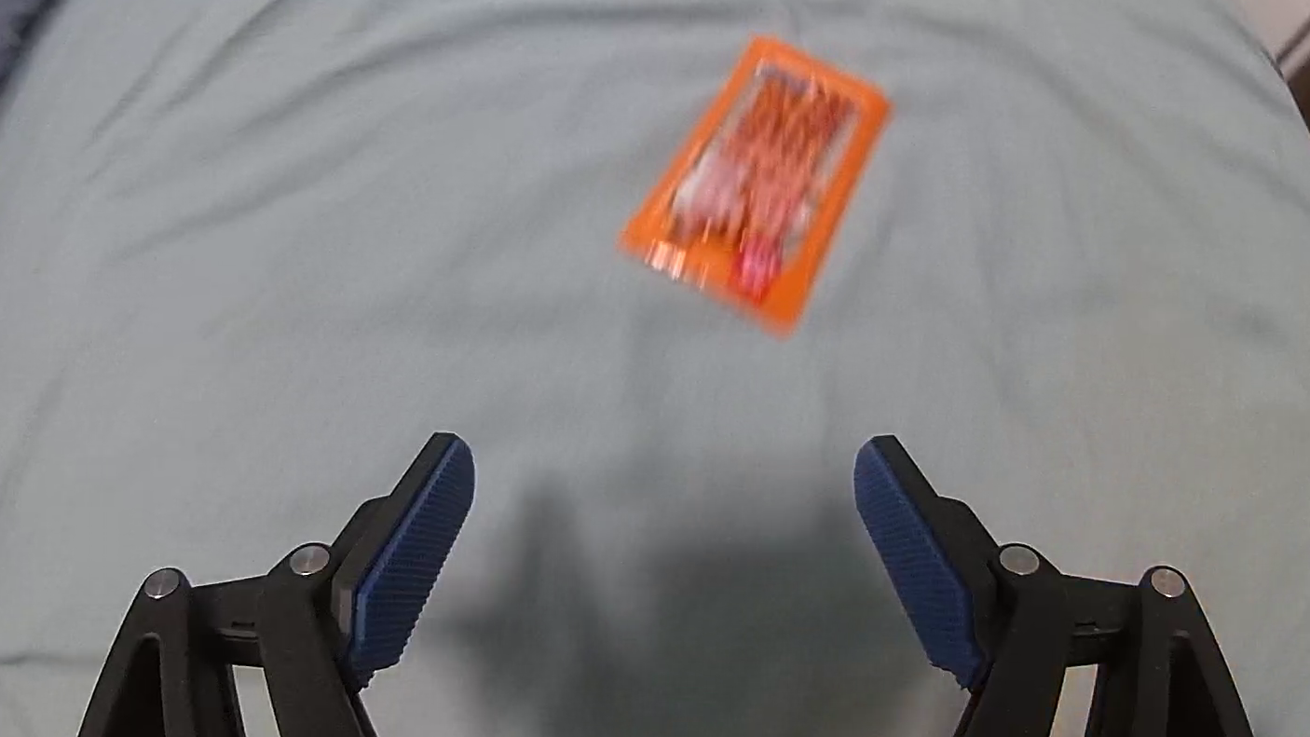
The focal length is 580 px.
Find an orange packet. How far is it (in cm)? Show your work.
Position in the image: (757, 190)
Endpoints: (688, 137), (842, 219)
Apparent size = √((842 − 688)² + (219 − 137)²) = 174 px
Real size ≈ 6.4 cm
Distance = focal length × real size ÷ apparent size = 580 × 6.4 ÷ 174 = 21.3 cm
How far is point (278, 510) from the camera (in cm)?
15.5
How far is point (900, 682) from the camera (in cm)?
14.6
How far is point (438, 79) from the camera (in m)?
0.217
